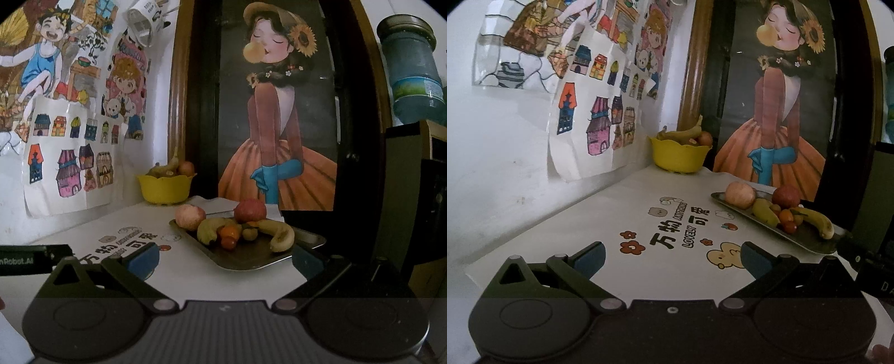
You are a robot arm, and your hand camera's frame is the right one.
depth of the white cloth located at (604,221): 294 millimetres
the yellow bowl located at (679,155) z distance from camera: 620 millimetres
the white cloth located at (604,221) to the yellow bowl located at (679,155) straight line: 380 millimetres
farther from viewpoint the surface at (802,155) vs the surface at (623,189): the surface at (802,155)
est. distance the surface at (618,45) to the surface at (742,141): 764 millimetres
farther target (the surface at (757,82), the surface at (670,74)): the surface at (757,82)
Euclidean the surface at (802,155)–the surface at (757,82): 426 millimetres
